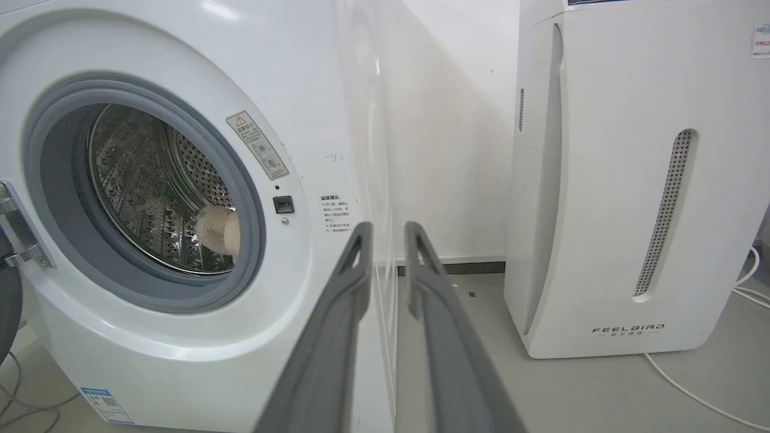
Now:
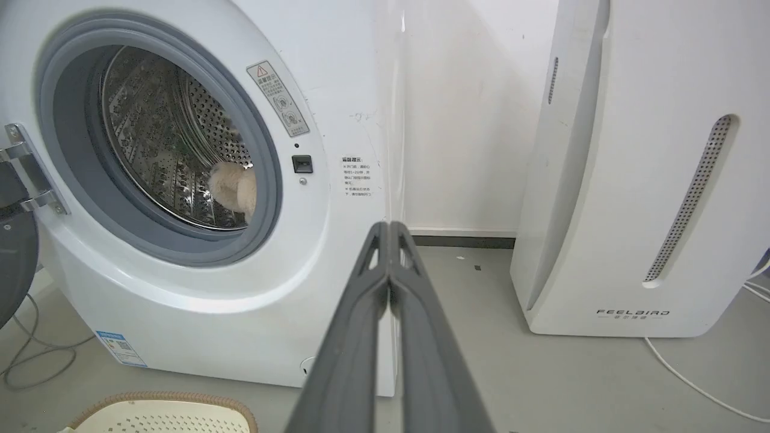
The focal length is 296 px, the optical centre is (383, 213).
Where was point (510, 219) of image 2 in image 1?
[498, 243]
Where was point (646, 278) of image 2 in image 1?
[635, 292]
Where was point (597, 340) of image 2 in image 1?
[597, 360]
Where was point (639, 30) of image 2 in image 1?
[591, 60]
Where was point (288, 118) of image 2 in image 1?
[267, 162]
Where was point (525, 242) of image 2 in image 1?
[514, 265]
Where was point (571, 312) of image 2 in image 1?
[567, 333]
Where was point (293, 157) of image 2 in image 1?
[274, 199]
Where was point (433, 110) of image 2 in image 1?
[414, 143]
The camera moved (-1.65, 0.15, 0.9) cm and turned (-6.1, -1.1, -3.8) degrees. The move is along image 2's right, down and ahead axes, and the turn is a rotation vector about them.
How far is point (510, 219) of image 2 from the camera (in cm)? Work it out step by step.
In image 1: (498, 243)
Lens distortion: small
Without the rotation = (498, 243) rotated by (6.1, 1.1, 3.8) degrees = (503, 219)
Shift in x = 503 - 510 = -7 px, too small to triangulate
Estimated depth: about 90.5 cm
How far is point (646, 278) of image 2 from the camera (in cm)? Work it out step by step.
In image 1: (635, 292)
Lens distortion: too large to triangulate
Estimated depth: about 53.7 cm
